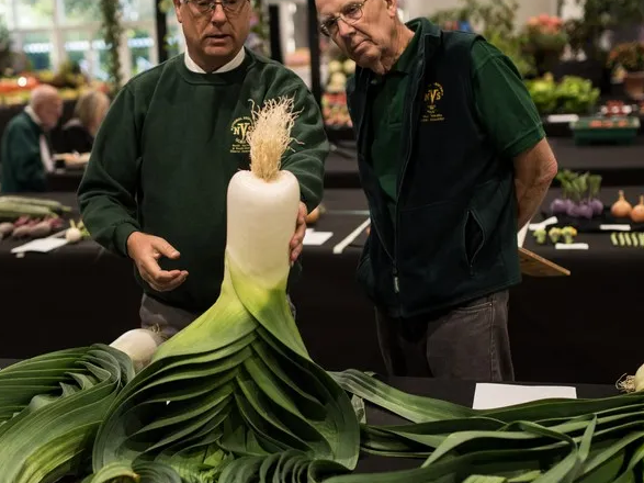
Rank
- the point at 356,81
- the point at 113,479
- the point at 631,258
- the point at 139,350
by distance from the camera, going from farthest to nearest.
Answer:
1. the point at 631,258
2. the point at 356,81
3. the point at 139,350
4. the point at 113,479

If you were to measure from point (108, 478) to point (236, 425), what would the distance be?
0.75ft

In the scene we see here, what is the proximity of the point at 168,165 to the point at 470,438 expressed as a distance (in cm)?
106

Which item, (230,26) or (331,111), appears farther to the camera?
(331,111)

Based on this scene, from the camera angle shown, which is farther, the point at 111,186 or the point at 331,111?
the point at 331,111

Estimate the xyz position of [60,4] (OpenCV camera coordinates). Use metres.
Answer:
(-4.75, -4.30, 17.95)

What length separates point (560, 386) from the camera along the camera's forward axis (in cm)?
187

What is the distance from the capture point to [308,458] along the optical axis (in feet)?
4.82

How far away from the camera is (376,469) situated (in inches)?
60.4

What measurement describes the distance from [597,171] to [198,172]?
2.95m

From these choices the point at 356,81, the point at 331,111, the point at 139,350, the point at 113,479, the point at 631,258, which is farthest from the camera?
the point at 331,111

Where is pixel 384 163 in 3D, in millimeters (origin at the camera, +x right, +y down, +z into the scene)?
(143, -181, 2320)

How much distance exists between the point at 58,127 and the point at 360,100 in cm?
662

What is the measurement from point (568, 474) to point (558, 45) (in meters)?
7.01

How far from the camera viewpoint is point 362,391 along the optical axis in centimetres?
179

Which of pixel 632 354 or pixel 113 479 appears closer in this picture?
pixel 113 479

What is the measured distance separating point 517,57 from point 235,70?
5.93m

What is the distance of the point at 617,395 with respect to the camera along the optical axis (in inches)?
66.4

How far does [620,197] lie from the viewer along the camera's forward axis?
3929mm

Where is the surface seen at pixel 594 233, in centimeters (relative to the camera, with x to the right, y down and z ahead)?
(95, -3, 358)

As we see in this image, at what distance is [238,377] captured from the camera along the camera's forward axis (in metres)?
1.54

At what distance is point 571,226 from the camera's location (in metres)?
3.61

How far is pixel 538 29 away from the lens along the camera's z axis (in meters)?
8.12
